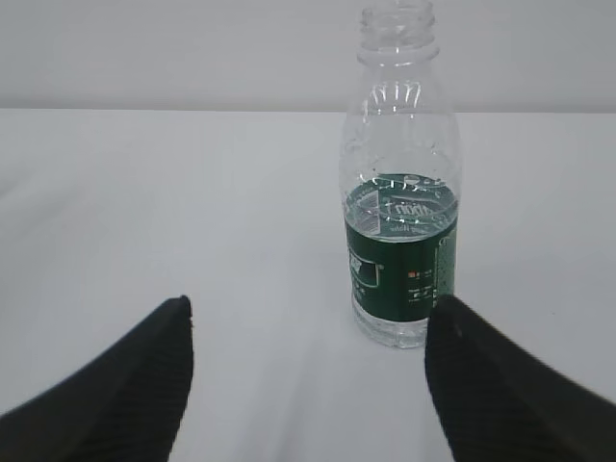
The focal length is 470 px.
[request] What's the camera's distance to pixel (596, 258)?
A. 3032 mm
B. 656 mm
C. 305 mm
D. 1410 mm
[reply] C
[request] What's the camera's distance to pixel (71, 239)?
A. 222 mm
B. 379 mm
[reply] B
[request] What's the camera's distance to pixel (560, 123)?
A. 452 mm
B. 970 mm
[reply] A
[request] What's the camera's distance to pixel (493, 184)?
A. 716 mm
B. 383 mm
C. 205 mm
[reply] B
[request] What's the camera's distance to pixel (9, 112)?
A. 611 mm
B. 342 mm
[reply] A
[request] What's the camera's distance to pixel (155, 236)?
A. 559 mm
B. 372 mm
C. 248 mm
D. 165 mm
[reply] B
